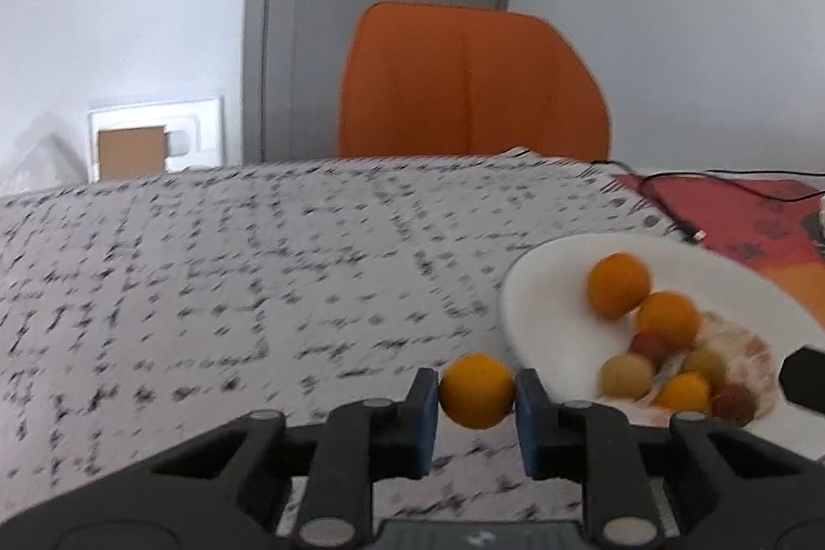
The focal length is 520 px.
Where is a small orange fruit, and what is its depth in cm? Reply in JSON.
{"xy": [478, 390], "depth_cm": 13.0}
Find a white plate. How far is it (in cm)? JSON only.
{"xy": [547, 295], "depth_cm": 28.6}
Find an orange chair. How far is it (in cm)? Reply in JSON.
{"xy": [471, 80], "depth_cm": 79.6}
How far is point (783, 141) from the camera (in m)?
0.807
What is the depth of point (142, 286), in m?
0.270
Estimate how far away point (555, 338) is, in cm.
26.8
